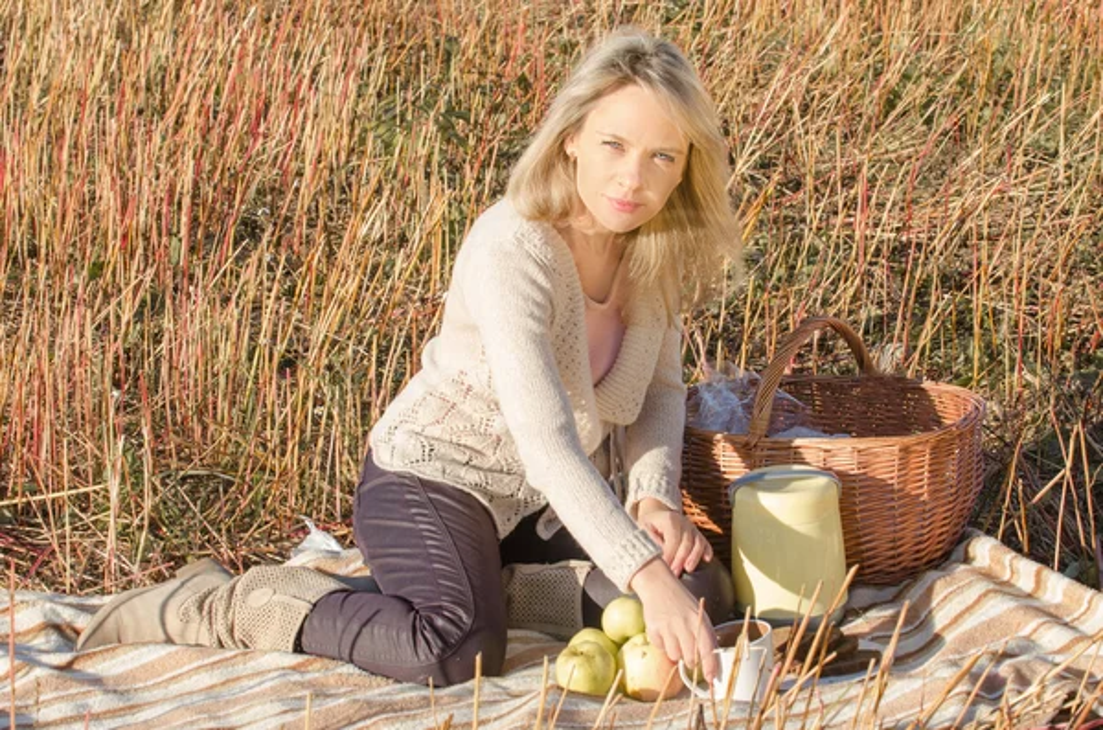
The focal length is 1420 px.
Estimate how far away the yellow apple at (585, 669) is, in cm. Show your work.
Opposite edges: (554, 669), (617, 669)
Actual size ≈ 9.7 cm
Size in the image = 617 − 554 = 63 px
Distance from the camera = focal length × actual size / size in the image = 1420 × 9.7 / 63 = 218.6 cm
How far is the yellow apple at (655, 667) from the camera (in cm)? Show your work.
Opposite edges: (644, 633), (644, 701)
Actual size ≈ 10.3 cm
Size in the image = 701 − 633 = 68 px
Distance from the camera = focal length × actual size / size in the image = 1420 × 10.3 / 68 = 215.1 cm
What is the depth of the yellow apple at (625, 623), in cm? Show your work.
Opposite edges: (622, 595), (622, 644)
Actual size ≈ 7.8 cm
Size in the image = 644 − 595 = 49 px
Distance from the camera = focal length × actual size / size in the image = 1420 × 7.8 / 49 = 226.0 cm
